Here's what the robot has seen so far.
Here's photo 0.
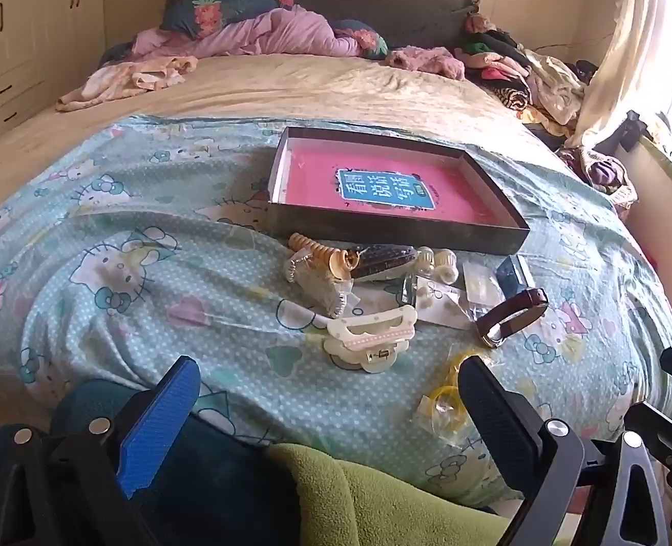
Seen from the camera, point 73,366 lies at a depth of 7.6 in.
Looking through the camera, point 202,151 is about 16.9 in away.
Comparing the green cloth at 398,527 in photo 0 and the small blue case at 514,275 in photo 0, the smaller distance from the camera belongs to the green cloth.
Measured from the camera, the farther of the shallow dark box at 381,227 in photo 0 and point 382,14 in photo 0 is point 382,14 in photo 0.
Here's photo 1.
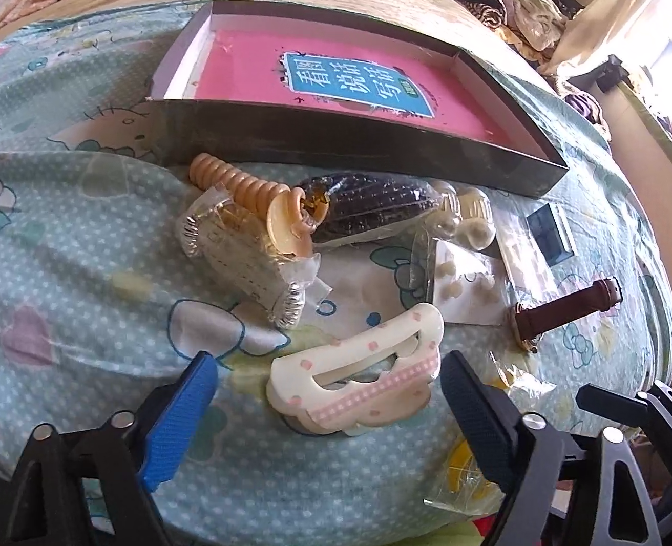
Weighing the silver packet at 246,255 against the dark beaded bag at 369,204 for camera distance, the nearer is the silver packet.
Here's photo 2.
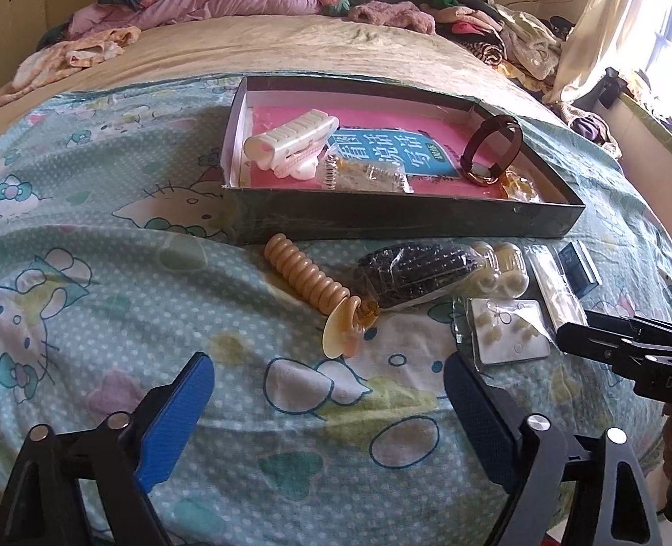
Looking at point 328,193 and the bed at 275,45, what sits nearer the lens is point 328,193.
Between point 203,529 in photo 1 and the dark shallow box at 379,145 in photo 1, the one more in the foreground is point 203,529 in photo 1.
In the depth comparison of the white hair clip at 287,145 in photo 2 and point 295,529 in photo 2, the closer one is point 295,529 in photo 2.
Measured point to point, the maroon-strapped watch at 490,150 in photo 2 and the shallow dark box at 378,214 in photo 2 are 9.9 in apart.
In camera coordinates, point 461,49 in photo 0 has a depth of 62.9 in.
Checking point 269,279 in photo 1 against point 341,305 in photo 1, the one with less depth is point 269,279 in photo 1.
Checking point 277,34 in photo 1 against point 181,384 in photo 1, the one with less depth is point 181,384 in photo 1.
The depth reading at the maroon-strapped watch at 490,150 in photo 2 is 13.1 in.
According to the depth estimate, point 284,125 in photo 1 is 5.4 in from the camera.
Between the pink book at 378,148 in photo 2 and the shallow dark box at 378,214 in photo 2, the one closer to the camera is the shallow dark box.
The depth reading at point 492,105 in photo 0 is 41.1 in.
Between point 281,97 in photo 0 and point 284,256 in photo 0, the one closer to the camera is point 284,256 in photo 0.
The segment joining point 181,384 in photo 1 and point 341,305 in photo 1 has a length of 3.2 in.
